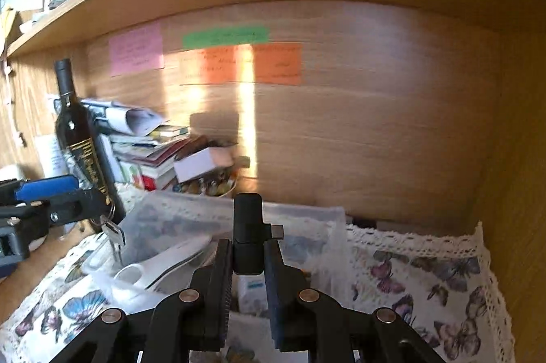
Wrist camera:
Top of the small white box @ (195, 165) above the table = 96 millimeters
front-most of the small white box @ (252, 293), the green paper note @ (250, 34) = the small white box
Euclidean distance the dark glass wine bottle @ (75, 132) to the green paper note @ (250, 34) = 294 millimeters
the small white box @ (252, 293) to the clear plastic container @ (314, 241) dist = 141 millimeters
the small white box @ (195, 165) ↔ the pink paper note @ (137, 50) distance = 262 millimeters
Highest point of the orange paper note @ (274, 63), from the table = 243 millimeters
